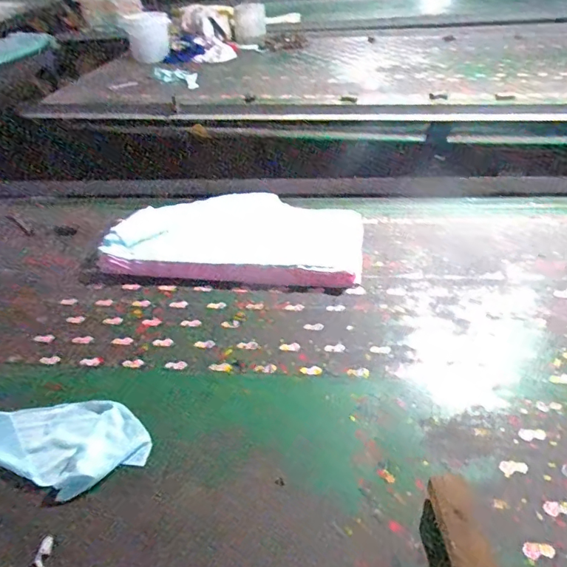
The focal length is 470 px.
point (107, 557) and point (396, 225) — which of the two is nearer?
point (107, 557)

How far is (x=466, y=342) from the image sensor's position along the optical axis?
0.792m

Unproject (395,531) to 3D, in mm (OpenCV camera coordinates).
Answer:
(136, 299, 577)

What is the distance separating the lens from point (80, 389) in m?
0.801

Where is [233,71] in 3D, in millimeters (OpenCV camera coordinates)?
(-195, -823, 1818)

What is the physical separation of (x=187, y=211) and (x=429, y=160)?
2.400ft

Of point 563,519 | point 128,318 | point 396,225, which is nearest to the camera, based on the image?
point 563,519

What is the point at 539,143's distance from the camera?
1.431 m

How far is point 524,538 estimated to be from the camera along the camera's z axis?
0.560 metres

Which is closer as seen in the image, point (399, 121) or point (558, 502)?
point (558, 502)

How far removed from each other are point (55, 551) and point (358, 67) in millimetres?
1867

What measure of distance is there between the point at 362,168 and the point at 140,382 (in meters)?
0.841

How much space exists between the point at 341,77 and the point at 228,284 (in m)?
1.210

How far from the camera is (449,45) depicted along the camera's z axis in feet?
6.773

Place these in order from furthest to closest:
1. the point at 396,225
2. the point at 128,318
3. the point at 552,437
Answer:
the point at 396,225 → the point at 128,318 → the point at 552,437

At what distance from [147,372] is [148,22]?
1806 millimetres

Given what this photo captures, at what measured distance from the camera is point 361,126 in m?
1.464

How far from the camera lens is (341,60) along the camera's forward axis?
1994 mm

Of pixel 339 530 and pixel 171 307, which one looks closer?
pixel 339 530

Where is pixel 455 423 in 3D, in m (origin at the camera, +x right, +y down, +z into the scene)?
(0.245, 0.200, 0.681)

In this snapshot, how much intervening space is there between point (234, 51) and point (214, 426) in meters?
1.820

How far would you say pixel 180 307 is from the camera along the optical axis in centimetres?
90.6

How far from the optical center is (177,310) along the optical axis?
902 millimetres
